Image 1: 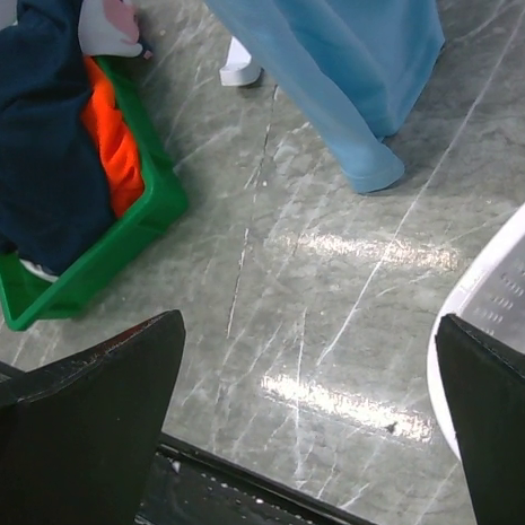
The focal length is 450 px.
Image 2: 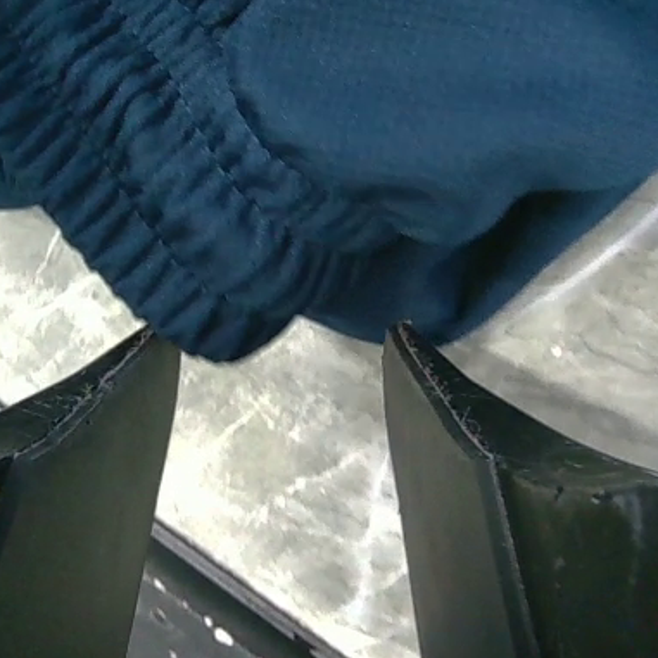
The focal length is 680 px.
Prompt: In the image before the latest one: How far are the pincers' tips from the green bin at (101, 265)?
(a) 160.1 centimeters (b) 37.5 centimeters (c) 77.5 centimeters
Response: b

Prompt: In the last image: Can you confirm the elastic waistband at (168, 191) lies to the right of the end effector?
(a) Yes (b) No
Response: b

